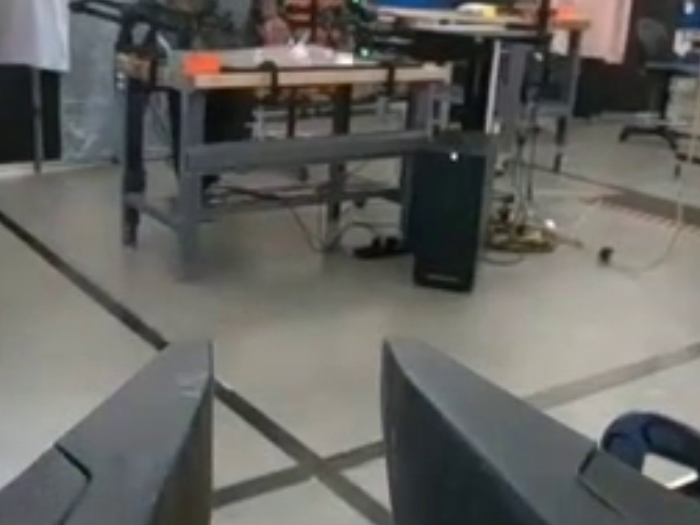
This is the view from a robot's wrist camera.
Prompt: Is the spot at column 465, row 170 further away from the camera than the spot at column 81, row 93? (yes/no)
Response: no

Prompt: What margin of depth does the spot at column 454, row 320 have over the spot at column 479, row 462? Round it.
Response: 3.4 meters

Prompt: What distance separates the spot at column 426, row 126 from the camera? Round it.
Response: 4.1 meters

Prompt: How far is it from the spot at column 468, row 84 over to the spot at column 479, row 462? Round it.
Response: 4.7 meters

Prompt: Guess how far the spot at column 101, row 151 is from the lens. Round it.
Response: 5.3 meters

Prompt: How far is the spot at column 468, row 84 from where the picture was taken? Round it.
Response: 4.7 meters

